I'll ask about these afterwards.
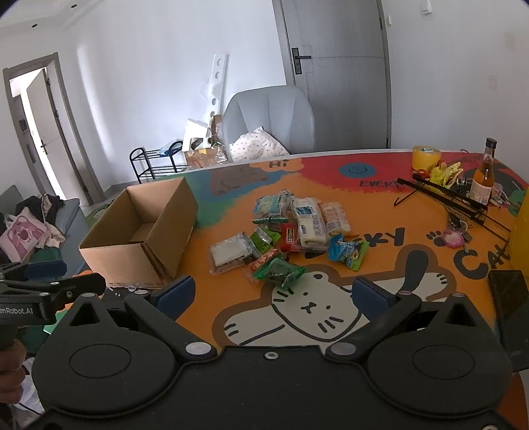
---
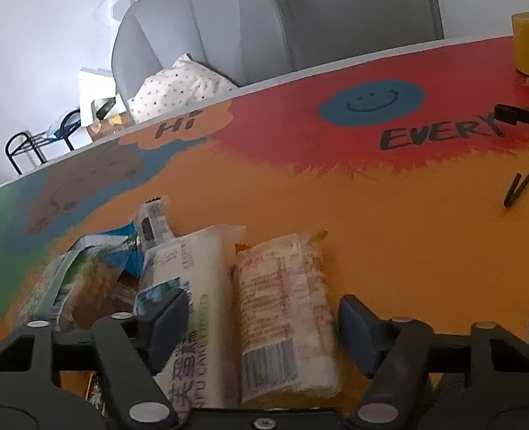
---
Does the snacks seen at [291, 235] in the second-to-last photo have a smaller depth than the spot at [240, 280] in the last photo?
Nope.
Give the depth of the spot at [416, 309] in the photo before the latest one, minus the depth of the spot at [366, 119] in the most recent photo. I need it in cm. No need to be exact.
-23 cm.
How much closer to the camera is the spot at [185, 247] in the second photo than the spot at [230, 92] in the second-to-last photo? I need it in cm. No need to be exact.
172 cm.
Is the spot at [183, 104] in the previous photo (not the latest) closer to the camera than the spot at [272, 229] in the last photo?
Nope.
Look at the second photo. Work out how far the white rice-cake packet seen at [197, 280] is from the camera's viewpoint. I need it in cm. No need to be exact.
Approx. 16 cm.
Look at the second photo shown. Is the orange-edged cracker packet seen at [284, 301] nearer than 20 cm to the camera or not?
Yep.
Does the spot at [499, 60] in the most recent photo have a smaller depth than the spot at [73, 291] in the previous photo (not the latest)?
Nope.
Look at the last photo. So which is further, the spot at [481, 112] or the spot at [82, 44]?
The spot at [82, 44].
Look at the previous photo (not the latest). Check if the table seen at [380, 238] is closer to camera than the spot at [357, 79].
Yep.
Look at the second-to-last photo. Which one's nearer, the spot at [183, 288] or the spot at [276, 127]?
The spot at [183, 288].
